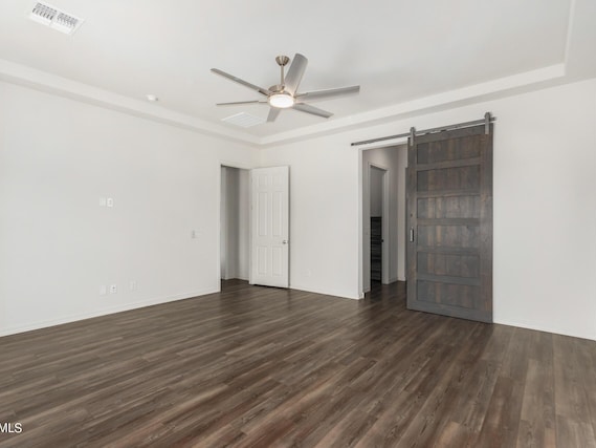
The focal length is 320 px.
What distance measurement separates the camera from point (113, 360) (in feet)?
9.64

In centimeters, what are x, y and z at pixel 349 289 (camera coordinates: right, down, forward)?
(86, 110, 553)

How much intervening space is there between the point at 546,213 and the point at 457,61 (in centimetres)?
202

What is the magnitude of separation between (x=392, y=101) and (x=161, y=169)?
3.61m

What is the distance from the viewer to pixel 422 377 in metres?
2.72

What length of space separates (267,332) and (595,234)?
372 cm

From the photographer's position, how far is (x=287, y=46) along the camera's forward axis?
3.12m

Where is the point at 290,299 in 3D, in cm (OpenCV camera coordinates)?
(-13, 126, 538)

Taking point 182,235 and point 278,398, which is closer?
point 278,398

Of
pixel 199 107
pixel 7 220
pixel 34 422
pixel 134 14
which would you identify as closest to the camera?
pixel 34 422

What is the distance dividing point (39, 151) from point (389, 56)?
4.15m

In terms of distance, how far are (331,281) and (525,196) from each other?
10.1 ft

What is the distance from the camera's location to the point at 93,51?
10.4 feet

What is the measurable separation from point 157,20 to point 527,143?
4.21m

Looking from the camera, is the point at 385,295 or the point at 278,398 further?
the point at 385,295

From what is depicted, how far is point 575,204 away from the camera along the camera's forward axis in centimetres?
371

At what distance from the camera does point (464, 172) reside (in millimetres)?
4351

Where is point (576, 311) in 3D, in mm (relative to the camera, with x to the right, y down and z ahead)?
(3063, 959, 3705)

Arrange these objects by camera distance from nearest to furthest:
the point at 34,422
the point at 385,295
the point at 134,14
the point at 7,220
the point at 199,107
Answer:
the point at 34,422, the point at 134,14, the point at 7,220, the point at 199,107, the point at 385,295

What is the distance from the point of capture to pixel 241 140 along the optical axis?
6.11 metres

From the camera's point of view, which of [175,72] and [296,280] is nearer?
[175,72]

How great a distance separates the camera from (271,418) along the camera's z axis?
82.7 inches

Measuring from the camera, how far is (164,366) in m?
2.83
